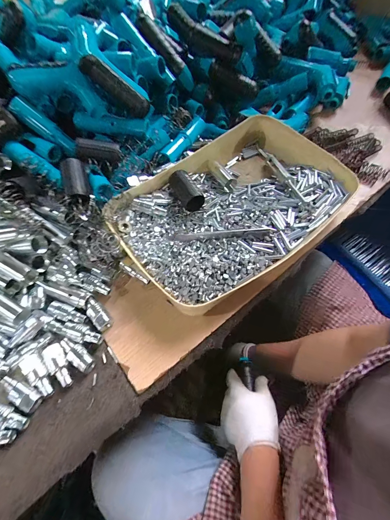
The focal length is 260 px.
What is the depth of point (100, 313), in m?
0.327
